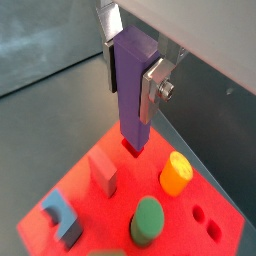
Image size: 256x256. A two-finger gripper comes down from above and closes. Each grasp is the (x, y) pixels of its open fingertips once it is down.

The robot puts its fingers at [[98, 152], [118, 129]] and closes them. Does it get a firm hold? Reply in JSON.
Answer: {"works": false, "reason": "finger_hits_object"}

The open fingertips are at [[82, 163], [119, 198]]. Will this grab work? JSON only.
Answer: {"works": true}

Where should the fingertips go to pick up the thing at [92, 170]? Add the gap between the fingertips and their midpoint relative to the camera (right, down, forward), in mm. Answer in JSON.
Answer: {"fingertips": [[86, 153], [124, 194]], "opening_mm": 74, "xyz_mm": [-30, 48, 224]}

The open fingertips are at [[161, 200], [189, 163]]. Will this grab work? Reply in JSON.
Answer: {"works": true}

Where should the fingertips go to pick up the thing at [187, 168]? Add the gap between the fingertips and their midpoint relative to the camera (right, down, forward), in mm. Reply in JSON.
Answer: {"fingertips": [[154, 156], [195, 200]], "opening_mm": 73, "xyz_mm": [72, 55, 231]}

